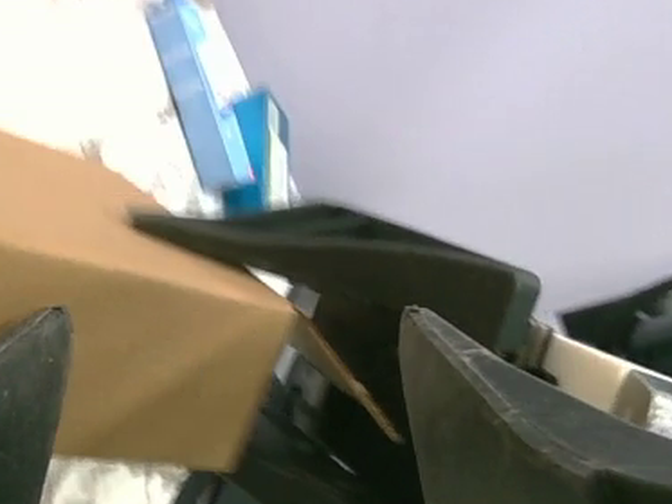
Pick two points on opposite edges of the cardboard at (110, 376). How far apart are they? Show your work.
True span ≈ 6.0 cm
Opposite edges: (77, 454), (167, 245)
Apparent span = √((167 − 77)² + (454 − 245)²) = 228 px
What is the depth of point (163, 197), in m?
0.530
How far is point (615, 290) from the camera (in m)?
0.776
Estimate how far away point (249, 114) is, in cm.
66.6
